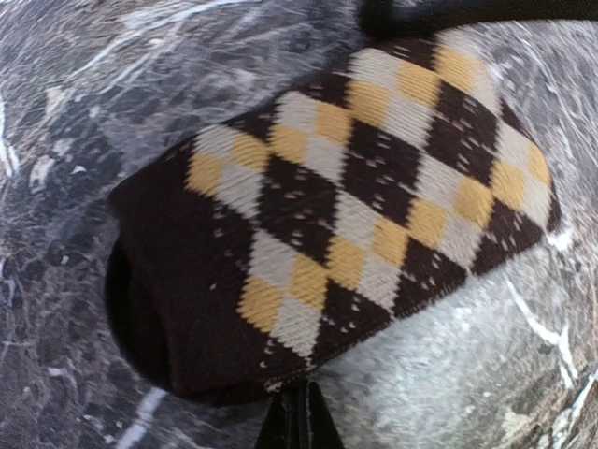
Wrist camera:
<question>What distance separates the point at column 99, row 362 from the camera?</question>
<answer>0.096 metres</answer>
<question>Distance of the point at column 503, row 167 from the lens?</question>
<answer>0.080 metres</answer>
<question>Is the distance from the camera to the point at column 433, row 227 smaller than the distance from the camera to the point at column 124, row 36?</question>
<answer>yes</answer>
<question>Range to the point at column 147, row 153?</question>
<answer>0.107 metres</answer>
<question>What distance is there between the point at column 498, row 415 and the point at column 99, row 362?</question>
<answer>0.155 metres</answer>
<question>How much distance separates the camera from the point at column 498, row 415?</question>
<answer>0.093 metres</answer>
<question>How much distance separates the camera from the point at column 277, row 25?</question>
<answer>0.115 metres</answer>
